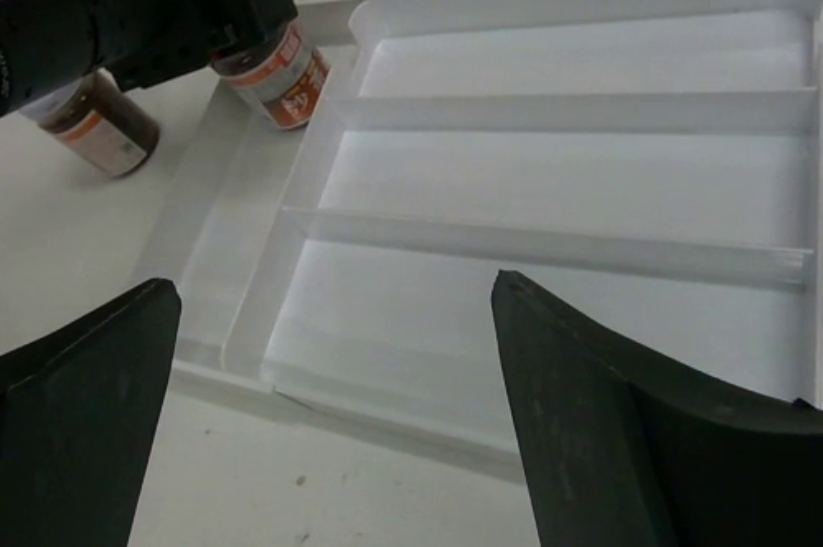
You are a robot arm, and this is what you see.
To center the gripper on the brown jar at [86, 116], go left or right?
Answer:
Left
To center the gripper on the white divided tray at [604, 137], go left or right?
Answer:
Right
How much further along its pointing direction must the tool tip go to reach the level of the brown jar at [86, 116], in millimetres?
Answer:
275 millimetres
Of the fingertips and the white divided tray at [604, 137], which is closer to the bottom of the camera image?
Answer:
The fingertips
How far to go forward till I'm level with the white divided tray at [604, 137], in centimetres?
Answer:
17.2 centimetres
